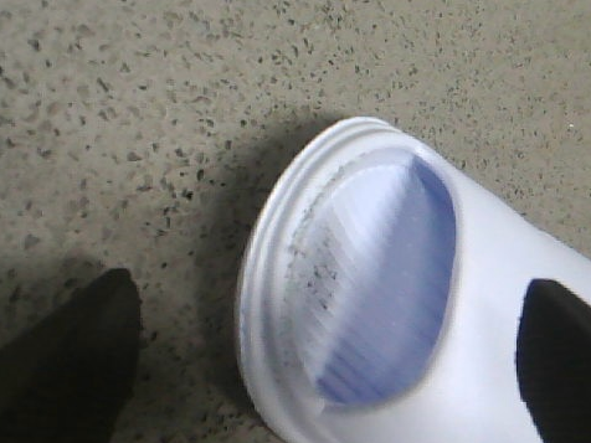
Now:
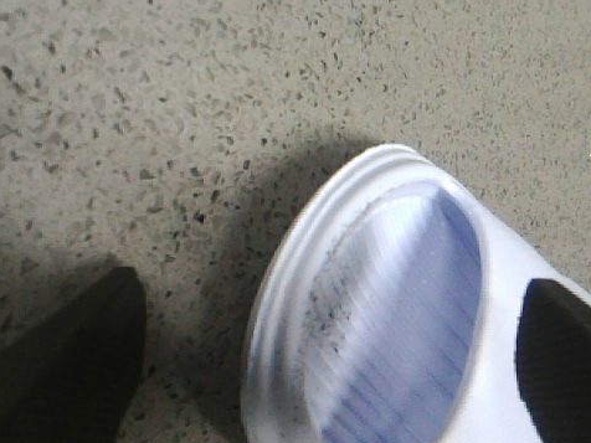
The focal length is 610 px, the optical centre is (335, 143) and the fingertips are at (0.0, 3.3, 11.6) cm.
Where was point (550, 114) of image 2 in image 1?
[526, 88]
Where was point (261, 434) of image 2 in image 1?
[258, 382]
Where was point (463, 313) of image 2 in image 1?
[444, 267]
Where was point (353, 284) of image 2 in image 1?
[336, 246]
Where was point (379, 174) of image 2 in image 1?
[350, 141]
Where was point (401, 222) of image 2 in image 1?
[379, 189]
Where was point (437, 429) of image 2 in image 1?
[421, 372]
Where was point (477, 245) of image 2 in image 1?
[452, 204]
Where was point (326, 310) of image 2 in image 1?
[310, 268]
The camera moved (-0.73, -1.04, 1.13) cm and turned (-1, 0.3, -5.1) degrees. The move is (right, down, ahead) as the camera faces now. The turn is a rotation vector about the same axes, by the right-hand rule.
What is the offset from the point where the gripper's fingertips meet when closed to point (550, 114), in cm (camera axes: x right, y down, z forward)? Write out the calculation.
Same point in image 1: (526, 88)
Lens distortion: small
Without the rotation = (526, 88) rotated by (1, -0.3, 5.1) degrees = (527, 94)
Disparity in x = 527 − 550 = -23 px
Pixels from centre = 527 − 335 = 192 px
Depth = (focal length × move right − pixels from centre × move ahead) ÷ disparity = (610 × (-0.73) − 192 × 1.13) ÷ (-23) = (-445.3 − 216.96) ÷ (-23) = -662.26 ÷ (-23) = 28.8 cm
Right of the camera = (x − centre x) × depth ÷ focal length = (550 − 335) × 28.8 ÷ 610 = 10.2 cm
Down from the camera = (y − centre y) × depth ÷ focal length = (114 − 143) × 28.8 ÷ 610 = -1.4 cm
From the fingertips = (right, down, depth) − fingertips = (10.2, -1.4, 28.8) − (0.0, 3.3, 11.6) = (10.2, -4.7, 17.2) cm
If I closed now, would that point be between the fingertips? no
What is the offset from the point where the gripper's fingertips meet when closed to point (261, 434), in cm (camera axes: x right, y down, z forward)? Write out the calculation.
Same point in image 1: (258, 382)
Lens distortion: small
Without the rotation = (258, 382) rotated by (1, -0.3, 5.1) degrees = (235, 362)
Disparity in y = 362 − 434 = -72 px
Pixels from centre = 362 − 143 = 219 px
Depth = (focal length × move down − pixels from centre × move ahead) ÷ disparity = (610 × (-1.04) − 219 × 1.13) ÷ (-72) = (-634.4 − 247.47) ÷ (-72) = -881.87 ÷ (-72) = 12.2 cm
Right of the camera = (x − centre x) × depth ÷ focal length = (261 − 335) × 12.2 ÷ 610 = -1.5 cm
Down from the camera = (y − centre y) × depth ÷ focal length = (434 − 143) × 12.2 ÷ 610 = 5.8 cm
From the fingertips = (right, down, depth) − fingertips = (-1.5, 5.8, 12.2) − (0.0, 3.3, 11.6) = (-1.5, 2.5, 0.6) cm
If I closed now, would that point be between the fingertips? no
